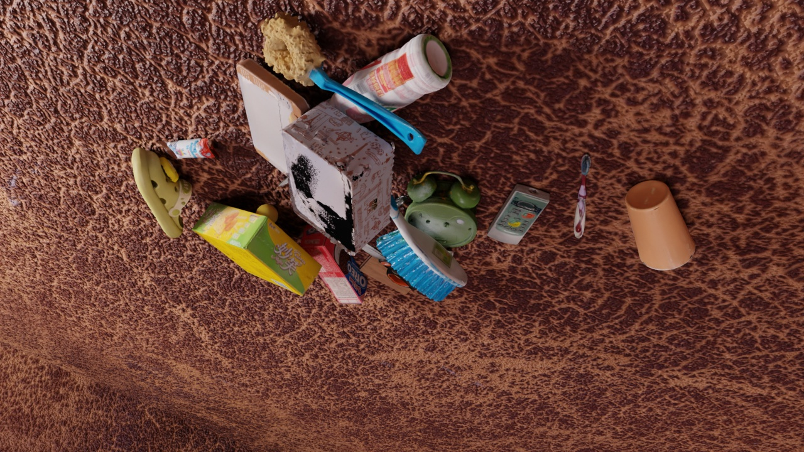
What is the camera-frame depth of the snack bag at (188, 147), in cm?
95.4
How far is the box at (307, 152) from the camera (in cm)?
79.5
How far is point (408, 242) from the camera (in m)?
0.87
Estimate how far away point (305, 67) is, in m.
0.68
